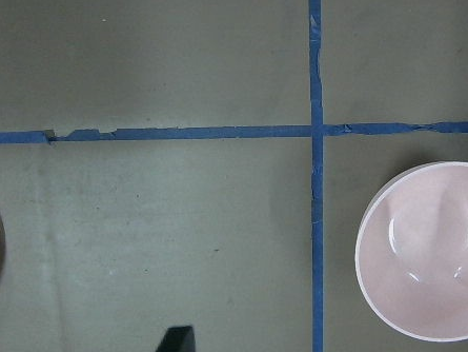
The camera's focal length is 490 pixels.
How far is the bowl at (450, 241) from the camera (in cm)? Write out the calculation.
Actual size ~ 14.6 cm
Edge pixels: (449, 162), (449, 340)
Size in pixels = 340 - 162 = 178 px
Depth = focal length * actual size / size in pixels = 490 * 14.6 / 178 = 40.2 cm
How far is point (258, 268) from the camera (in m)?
0.45
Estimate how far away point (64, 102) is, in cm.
41.1
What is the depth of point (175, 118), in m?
0.42
